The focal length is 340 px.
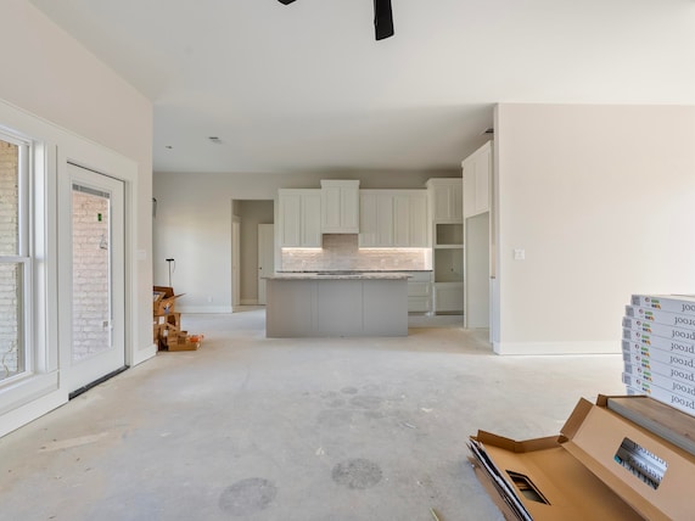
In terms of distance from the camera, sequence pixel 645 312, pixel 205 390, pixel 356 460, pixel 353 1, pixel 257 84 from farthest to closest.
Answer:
pixel 257 84, pixel 205 390, pixel 353 1, pixel 356 460, pixel 645 312

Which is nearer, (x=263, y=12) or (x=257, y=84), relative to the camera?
(x=263, y=12)

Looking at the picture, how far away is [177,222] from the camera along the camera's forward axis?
23.3 ft

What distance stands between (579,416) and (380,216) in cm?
563

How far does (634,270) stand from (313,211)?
5.11 metres

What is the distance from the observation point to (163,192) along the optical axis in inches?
279

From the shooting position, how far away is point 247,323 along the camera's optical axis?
5928mm

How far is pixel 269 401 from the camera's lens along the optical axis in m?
2.68

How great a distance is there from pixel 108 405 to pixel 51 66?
2580 mm

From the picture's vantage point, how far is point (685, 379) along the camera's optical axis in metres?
1.20

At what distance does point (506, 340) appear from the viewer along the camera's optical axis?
3917 mm

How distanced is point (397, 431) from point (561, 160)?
11.8 feet

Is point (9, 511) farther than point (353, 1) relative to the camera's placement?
No

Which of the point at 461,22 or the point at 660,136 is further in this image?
the point at 660,136

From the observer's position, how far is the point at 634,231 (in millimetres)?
3936

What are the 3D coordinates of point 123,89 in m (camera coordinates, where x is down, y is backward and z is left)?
(-1.70, -3.36, 2.22)

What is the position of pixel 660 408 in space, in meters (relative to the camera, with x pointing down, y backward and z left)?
(0.56, -1.28, -1.20)

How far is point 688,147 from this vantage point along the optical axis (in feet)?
12.9

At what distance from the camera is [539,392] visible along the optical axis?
9.25ft

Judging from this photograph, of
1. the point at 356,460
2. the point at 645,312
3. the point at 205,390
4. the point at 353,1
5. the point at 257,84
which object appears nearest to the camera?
the point at 645,312

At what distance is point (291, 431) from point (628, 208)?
4388 mm

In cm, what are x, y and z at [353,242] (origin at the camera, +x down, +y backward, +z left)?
(-38, -724, -13)

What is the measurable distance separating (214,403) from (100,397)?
3.20 feet
